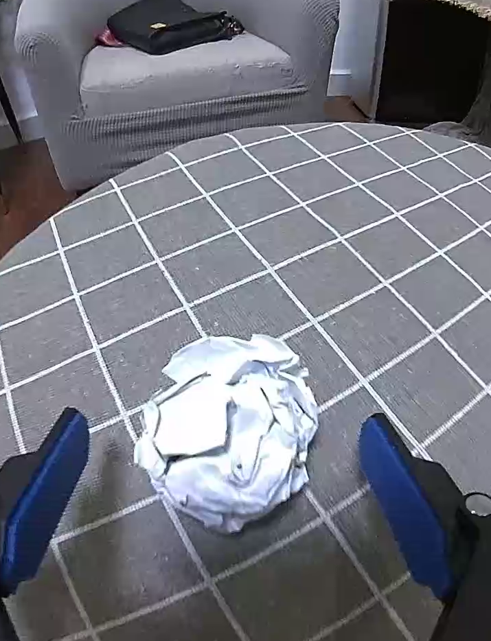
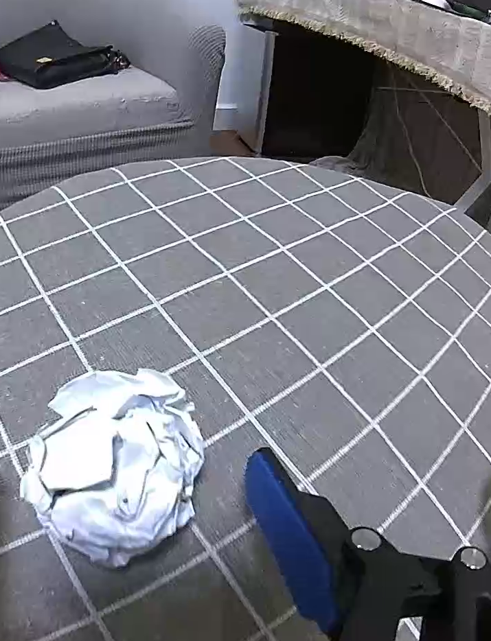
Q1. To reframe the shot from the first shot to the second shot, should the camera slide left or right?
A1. right

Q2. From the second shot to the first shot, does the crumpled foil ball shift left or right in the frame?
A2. right

